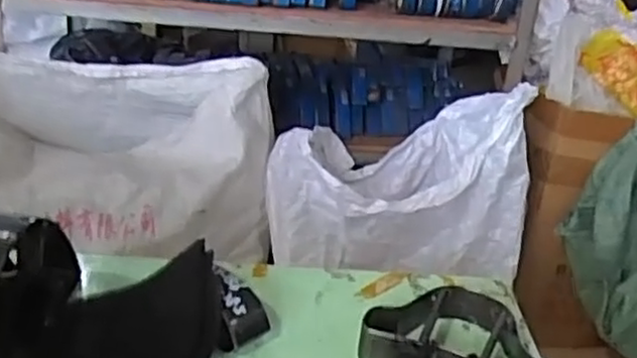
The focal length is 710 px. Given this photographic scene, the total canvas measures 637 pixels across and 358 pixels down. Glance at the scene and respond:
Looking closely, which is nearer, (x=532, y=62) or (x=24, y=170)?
(x=24, y=170)

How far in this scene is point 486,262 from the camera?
1.327 metres

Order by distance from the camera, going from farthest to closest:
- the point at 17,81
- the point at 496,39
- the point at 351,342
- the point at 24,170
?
1. the point at 496,39
2. the point at 17,81
3. the point at 24,170
4. the point at 351,342

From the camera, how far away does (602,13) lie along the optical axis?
5.197 ft

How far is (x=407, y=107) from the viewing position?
152.6cm

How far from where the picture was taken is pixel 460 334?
54.6 cm

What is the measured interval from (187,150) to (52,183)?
0.721 feet

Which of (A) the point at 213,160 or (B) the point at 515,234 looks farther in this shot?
(B) the point at 515,234

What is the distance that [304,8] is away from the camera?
1341mm

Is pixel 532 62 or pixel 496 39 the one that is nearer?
pixel 496 39

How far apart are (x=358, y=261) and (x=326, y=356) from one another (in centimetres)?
81.8

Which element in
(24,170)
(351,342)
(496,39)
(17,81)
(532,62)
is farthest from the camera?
(532,62)

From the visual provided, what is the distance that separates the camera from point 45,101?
4.355 feet

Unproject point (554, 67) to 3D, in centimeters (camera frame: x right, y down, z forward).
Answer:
(47.2, -22.4, 139.3)

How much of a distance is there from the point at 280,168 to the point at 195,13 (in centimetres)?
33.1

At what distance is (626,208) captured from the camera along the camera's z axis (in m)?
1.397

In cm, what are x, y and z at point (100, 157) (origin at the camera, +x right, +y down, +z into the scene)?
(-36.9, -3.6, 120.5)

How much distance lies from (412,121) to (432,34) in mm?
218

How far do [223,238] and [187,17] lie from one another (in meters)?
0.416

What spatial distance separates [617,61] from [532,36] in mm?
180

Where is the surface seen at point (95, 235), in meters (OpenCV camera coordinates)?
(-0.350, 0.088, 1.125)

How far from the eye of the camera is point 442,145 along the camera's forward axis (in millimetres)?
1414

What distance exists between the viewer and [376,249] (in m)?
1.310
